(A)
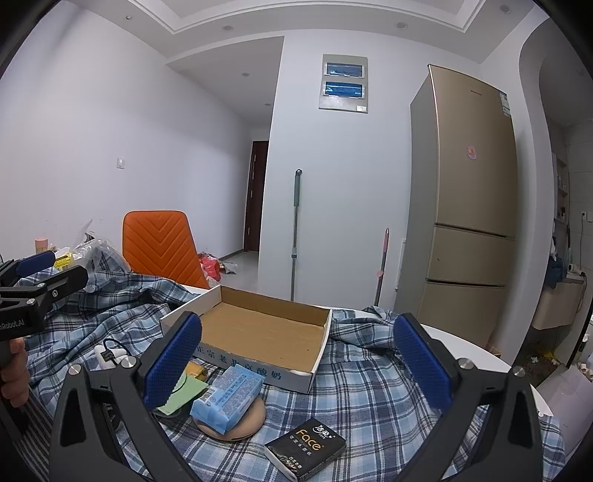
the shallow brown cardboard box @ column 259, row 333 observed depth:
0.37 meters
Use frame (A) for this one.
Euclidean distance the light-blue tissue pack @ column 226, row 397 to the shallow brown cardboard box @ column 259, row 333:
0.19 meters
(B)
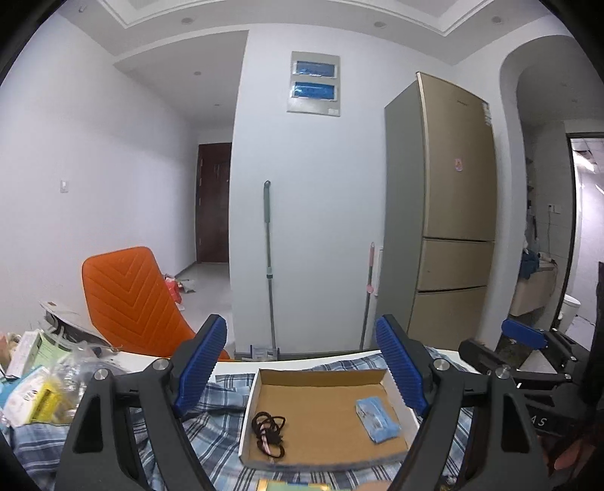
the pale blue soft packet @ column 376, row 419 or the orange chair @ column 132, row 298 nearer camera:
The pale blue soft packet
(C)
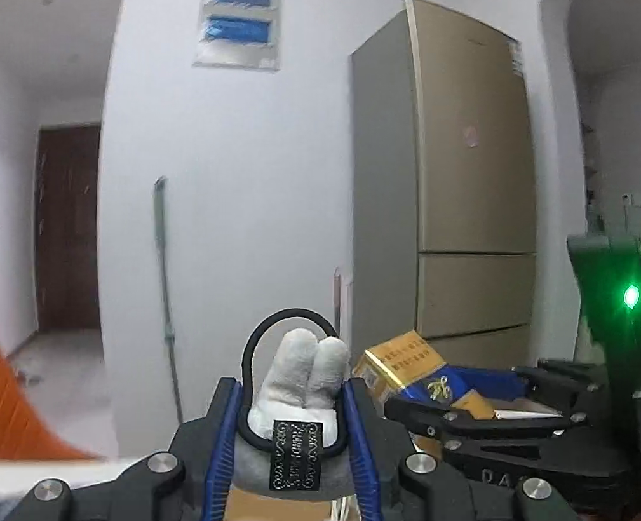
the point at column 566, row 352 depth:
1.48 meters
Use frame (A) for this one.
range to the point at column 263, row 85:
2.30 meters
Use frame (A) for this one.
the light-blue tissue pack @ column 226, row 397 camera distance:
0.18 meters
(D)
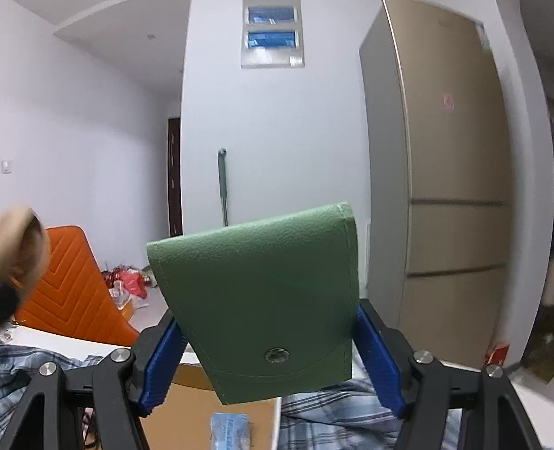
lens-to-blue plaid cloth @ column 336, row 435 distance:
0.23 meters
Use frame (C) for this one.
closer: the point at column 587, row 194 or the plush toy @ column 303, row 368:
The plush toy @ column 303, row 368
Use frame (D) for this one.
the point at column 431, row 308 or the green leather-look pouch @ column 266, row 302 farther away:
The point at column 431, row 308
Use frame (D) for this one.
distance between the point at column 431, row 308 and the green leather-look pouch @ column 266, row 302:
0.99 meters
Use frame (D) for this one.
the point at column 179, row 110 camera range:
3.81 meters
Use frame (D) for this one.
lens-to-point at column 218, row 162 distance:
1.29 meters
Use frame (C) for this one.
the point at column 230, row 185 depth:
1.36 meters
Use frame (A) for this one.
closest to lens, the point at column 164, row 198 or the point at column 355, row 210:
The point at column 355, row 210
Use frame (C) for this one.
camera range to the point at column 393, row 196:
1.22 meters
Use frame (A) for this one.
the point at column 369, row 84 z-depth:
1.21 meters
